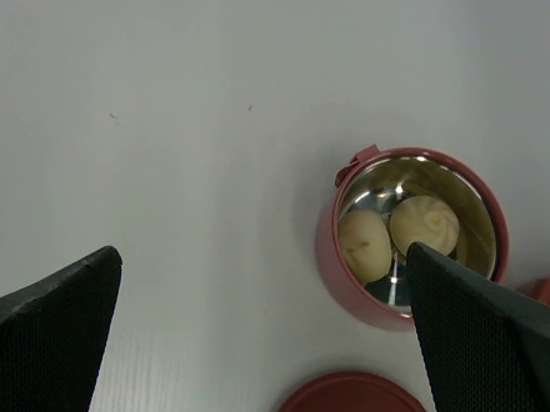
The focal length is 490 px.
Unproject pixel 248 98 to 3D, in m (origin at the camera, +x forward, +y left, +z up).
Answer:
(0.478, 0.026, 0.106)

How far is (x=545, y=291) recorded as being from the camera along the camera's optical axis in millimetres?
356

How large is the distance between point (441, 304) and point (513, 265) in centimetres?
38.1

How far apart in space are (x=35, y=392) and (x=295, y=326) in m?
0.33

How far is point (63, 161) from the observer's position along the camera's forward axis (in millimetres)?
435

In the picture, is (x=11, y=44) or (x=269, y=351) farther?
(x=11, y=44)

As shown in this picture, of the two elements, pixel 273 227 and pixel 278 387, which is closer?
pixel 278 387

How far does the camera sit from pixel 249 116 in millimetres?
471

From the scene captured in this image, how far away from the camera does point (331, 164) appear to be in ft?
1.53

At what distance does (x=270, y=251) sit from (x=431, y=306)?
1.014 feet

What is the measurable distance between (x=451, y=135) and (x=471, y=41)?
12.4 cm

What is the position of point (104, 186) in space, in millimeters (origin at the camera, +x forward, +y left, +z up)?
(432, 152, 17)

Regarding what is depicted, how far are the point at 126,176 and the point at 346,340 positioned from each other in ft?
0.79

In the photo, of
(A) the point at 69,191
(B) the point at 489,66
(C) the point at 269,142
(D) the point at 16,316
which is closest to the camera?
(D) the point at 16,316

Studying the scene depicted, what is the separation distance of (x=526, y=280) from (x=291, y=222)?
0.726ft

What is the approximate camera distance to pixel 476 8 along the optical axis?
551mm

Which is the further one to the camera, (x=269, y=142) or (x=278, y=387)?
(x=269, y=142)

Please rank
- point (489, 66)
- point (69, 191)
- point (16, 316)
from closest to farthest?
point (16, 316) → point (69, 191) → point (489, 66)

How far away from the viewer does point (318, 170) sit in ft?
1.51

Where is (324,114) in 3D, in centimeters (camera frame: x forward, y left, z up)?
(48.2, -4.8, 9.1)

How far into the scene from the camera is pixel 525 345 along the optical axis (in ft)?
0.27

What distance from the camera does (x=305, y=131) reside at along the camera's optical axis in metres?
0.47

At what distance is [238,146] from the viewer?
18.10 inches
